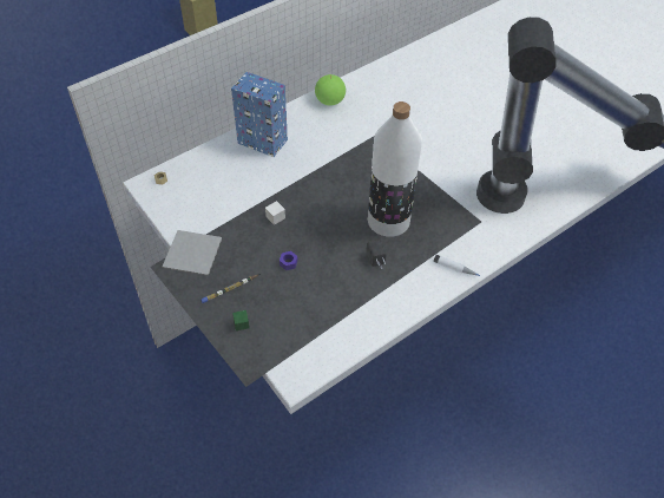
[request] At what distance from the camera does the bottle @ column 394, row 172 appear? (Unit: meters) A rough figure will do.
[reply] 1.3
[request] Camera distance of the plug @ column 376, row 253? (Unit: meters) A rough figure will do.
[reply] 1.4
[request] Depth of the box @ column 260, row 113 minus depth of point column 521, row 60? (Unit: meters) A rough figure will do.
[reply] 0.3
